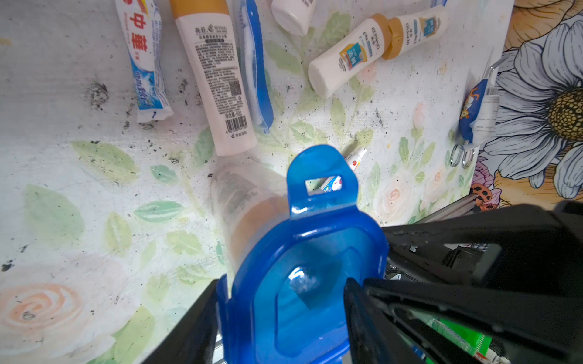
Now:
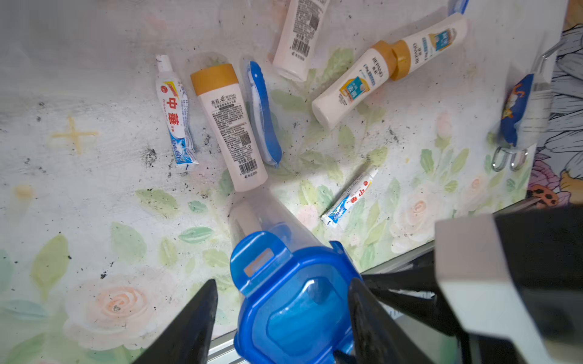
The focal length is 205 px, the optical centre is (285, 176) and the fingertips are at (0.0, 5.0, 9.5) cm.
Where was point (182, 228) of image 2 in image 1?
[140, 200]
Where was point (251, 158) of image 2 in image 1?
[241, 114]
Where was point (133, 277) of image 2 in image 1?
[59, 268]
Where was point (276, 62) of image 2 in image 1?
[276, 2]
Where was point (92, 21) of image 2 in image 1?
out of view
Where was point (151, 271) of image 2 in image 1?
[89, 260]
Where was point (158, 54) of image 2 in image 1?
out of view
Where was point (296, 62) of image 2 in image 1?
[299, 6]
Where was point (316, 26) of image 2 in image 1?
out of view
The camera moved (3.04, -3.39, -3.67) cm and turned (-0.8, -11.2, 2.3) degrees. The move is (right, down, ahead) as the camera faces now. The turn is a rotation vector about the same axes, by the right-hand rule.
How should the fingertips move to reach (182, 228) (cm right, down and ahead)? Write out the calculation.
Same point in image 1: (140, 200)
Lens distortion: small, but non-square pixels can throw off triangulation
Estimated depth: about 23.2 cm
Right of the camera: about -11.7 cm
Down from the camera: about 5.5 cm
From the fingertips = (right, down, depth) - fingertips = (-11.7, 5.5, 23.2) - (0.0, 5.0, 9.5) = (-11.7, 0.5, 13.7) cm
If I closed now, would that point be between the fingertips? no
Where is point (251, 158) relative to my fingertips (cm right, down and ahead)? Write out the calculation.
Same point in image 1: (241, 114)
Lens distortion: small
With the camera's turn undone = (241, 114) rotated by (0.8, 11.2, -2.3) degrees = (279, 113)
Parallax in y = 113 - 158 = -45 px
Pixels from centre = 113 - 176 = -63 px
Depth = (focal length * move down - pixels from centre * move ahead) / parallax = (205 * (-3.39) - (-63) * (-3.67)) / (-45) = (-694.95 - 231.21) / (-45) = -926.16 / (-45) = 20.6 cm
Right of the camera = (x - centre x) * depth / focal length = (251 - 285) * 20.6 / 205 = -3.4 cm
Down from the camera = (y - centre y) * depth / focal length = (158 - 176) * 20.6 / 205 = -1.8 cm
From the fingertips = (right, down, depth) - fingertips = (-3.4, -1.8, 20.6) - (0.0, 5.0, 9.5) = (-3.4, -6.8, 11.1) cm
If I closed now, would that point be between the fingertips? no
